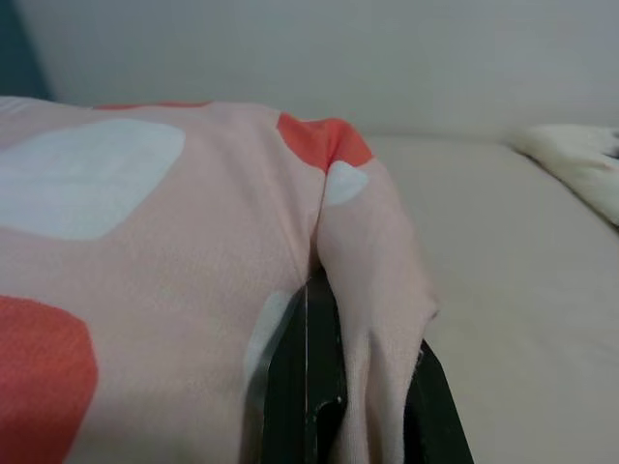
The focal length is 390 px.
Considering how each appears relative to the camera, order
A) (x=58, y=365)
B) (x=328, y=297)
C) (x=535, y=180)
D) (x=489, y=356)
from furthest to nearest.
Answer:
(x=535, y=180)
(x=489, y=356)
(x=328, y=297)
(x=58, y=365)

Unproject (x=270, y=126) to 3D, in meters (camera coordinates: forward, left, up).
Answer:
(0.134, 0.014, 0.035)

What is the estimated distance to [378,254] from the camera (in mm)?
87

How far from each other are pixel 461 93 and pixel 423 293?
37.94 inches

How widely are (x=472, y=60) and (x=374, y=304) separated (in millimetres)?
963

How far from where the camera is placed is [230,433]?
0.229 feet

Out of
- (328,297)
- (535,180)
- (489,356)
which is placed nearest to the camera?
(328,297)

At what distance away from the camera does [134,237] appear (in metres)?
0.085

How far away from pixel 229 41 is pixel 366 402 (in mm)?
921

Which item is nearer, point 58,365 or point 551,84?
point 58,365

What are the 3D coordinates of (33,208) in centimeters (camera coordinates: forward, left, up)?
(8.3, 6.0, 0.4)

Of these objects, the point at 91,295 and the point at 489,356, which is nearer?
the point at 91,295

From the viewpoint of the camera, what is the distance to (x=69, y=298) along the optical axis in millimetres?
71

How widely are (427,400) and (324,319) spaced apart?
0.025 metres

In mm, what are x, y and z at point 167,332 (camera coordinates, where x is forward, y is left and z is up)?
(74, 27, -20)

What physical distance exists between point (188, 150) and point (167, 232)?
0.034 metres

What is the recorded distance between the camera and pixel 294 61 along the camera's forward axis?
34.41 inches

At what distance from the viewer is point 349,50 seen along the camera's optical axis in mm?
862

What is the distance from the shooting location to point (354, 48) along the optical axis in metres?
0.860

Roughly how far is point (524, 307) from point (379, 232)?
46.5 centimetres

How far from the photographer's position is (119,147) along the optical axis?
0.107 m

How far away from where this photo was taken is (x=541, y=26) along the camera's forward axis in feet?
2.779

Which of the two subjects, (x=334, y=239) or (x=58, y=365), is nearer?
(x=58, y=365)
